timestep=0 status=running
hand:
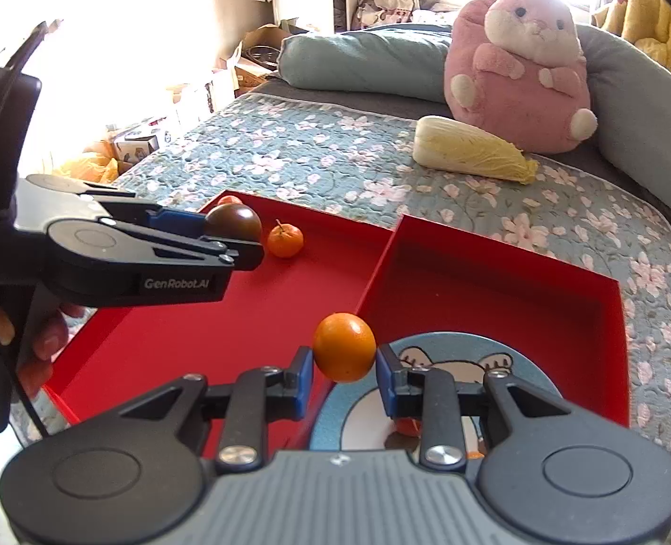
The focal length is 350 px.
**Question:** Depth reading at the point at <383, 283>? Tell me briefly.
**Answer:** Approximately 13.3 inches.

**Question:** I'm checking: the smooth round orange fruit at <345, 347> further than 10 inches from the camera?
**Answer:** No.

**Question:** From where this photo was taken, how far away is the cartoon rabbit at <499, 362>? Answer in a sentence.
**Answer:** That's 10.4 inches.

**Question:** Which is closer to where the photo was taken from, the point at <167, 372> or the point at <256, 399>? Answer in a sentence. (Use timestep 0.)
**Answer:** That would be the point at <256, 399>.

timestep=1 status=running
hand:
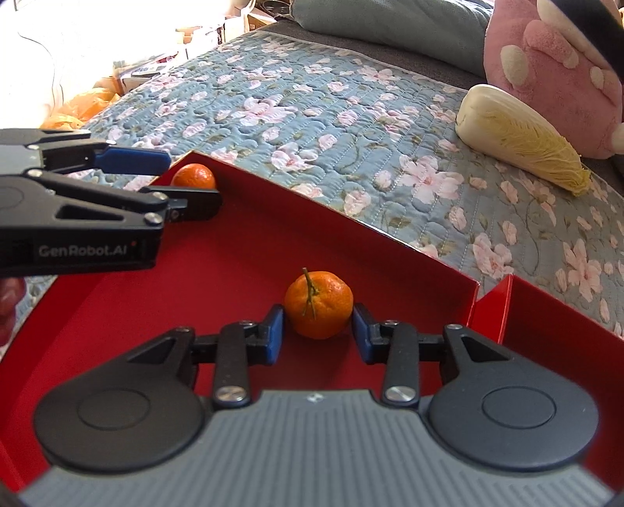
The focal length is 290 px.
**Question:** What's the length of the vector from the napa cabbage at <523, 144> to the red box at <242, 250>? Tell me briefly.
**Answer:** Looks like 12.3 inches.

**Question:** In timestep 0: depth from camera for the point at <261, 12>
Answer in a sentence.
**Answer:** It's about 72.2 inches away.

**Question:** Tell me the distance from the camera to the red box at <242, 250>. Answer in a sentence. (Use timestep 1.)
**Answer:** It's 7.9 inches away.

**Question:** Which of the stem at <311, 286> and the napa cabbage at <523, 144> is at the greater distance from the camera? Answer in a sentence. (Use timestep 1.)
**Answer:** The farther one is the napa cabbage.

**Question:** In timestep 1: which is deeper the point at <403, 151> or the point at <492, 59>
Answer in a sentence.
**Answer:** It's the point at <492, 59>.

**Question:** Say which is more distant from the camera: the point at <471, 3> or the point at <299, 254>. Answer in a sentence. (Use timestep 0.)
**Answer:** The more distant is the point at <471, 3>.

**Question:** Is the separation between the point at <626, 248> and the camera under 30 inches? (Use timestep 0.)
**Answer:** Yes.

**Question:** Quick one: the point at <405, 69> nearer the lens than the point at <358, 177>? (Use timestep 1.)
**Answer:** No.

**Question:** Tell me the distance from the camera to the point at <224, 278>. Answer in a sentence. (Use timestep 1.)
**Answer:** I'd say 7.4 inches.

